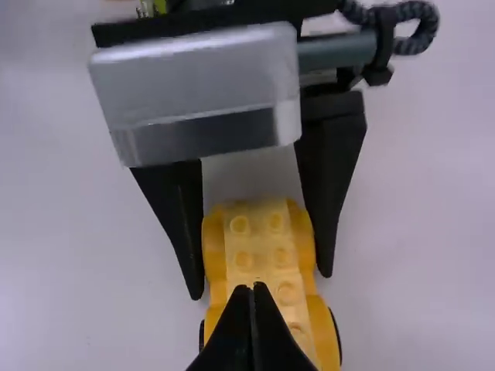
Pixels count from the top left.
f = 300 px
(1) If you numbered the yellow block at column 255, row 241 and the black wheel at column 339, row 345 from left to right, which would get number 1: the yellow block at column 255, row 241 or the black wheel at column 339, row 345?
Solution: The yellow block
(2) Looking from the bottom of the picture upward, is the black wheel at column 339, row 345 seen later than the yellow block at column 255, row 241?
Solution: No
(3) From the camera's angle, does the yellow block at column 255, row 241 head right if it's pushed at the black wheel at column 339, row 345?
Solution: Yes
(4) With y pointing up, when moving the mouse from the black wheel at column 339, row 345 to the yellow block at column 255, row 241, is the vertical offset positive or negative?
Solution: Positive
